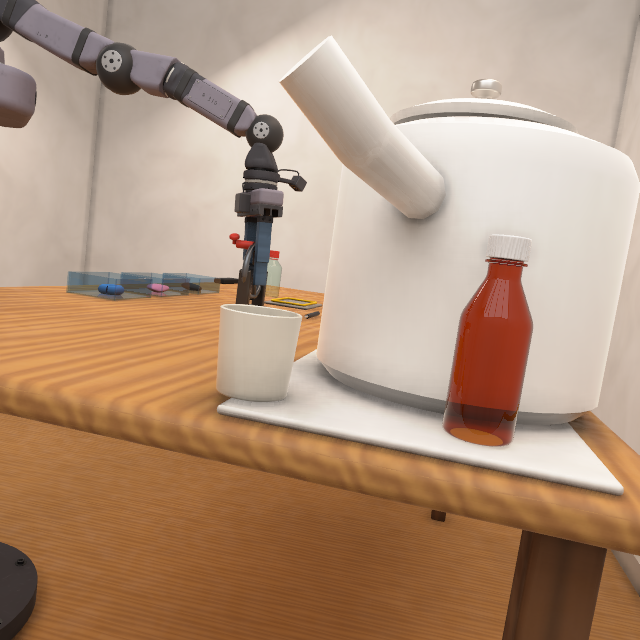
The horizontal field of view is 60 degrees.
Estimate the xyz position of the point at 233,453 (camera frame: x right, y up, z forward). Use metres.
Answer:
(-0.060, -0.093, 0.382)

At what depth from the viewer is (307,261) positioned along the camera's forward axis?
3280mm

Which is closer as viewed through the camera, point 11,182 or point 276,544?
point 276,544

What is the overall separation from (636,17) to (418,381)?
322.9cm

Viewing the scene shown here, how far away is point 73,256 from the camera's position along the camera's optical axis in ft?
11.44

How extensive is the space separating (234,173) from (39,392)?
308.5 cm

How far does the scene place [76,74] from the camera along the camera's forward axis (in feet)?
10.69

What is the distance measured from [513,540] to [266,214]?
150.8cm

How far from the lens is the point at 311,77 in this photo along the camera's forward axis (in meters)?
0.34

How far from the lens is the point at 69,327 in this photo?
673mm

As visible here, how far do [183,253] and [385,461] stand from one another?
3.25 meters

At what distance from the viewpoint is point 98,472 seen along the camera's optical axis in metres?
1.98

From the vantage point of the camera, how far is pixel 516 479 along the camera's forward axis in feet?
1.17

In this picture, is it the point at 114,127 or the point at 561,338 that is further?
the point at 114,127

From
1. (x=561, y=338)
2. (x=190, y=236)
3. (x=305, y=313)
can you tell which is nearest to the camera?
(x=561, y=338)

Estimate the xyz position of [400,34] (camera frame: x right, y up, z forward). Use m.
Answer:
(0.449, 1.593, 3.065)

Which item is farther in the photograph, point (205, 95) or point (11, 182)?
point (11, 182)

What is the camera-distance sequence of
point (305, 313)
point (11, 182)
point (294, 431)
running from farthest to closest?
point (11, 182) → point (305, 313) → point (294, 431)

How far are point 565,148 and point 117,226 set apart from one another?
3.48 m

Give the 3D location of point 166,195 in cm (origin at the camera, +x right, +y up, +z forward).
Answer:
(-96.3, 78.1, 344.4)

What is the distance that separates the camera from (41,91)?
3.01 metres

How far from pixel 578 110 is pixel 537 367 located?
2.95 metres

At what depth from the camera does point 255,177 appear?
1.02 meters
